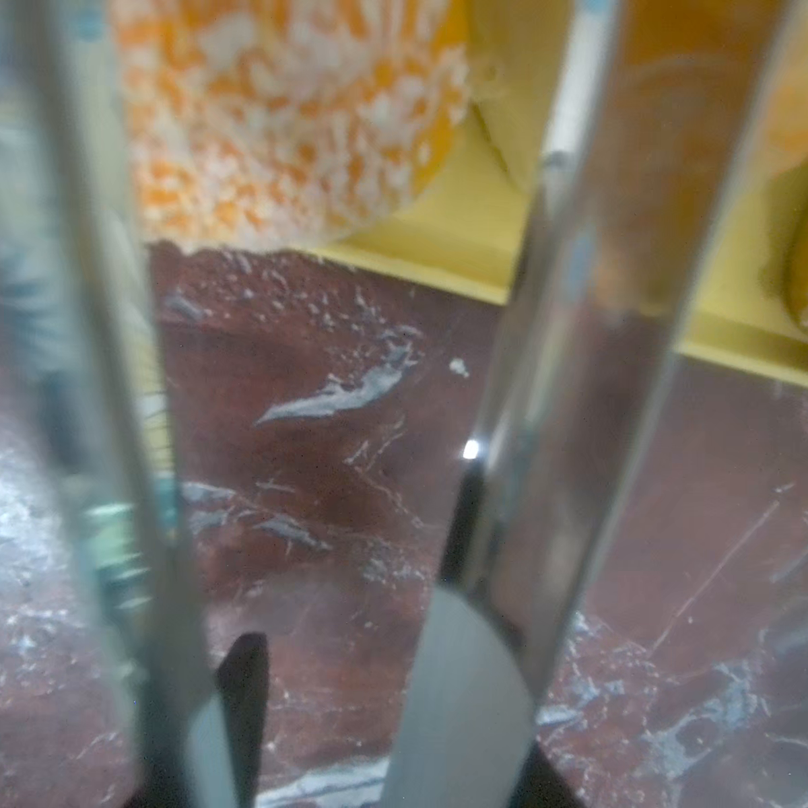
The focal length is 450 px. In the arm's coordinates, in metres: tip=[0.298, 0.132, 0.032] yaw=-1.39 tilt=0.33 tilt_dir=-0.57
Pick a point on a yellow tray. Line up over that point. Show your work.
Yellow tray: pixel (447, 245)
Spot straight below the gripper: (332, 590)
Offset right in the picture: about 0.024 m
Offset up in the picture: about 0.079 m
Picture right, in the arm's axes = (cos(yaw), sin(yaw)) = (cos(-1.39), sin(-1.39)) = (0.180, -0.984)
Picture up, in the arm's axes = (-sin(yaw), cos(yaw)) = (0.984, 0.180)
Move = offset right * picture right + offset up * picture up = 0.024 * (0.180, -0.984) + 0.079 * (0.984, 0.180) = (0.082, -0.009) m
Goal = tip + move = (0.298, 0.132) + (0.082, -0.009) = (0.380, 0.123) m
Length of the move = sqrt(0.082^2 + (-0.009)^2) = 0.082 m
Lined up already (within 0.02 m)? 0.082 >= 0.02, so no
